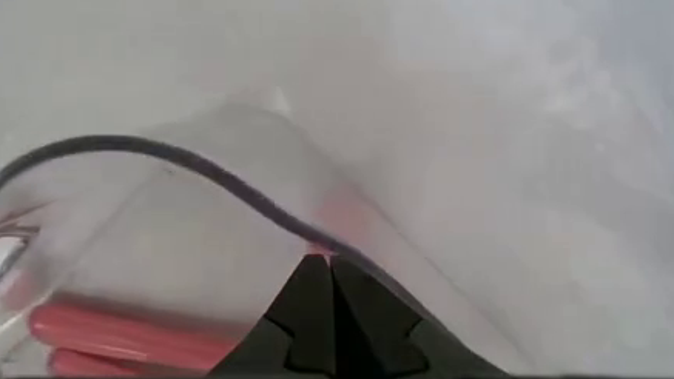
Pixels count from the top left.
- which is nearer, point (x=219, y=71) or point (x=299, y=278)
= point (x=299, y=278)
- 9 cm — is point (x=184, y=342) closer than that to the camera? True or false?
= False
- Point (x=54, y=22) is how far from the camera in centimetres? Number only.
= 16.7
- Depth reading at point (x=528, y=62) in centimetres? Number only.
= 17.3
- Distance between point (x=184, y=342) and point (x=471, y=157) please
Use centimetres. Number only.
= 13.4
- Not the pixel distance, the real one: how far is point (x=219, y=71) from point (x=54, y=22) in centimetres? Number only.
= 6.2
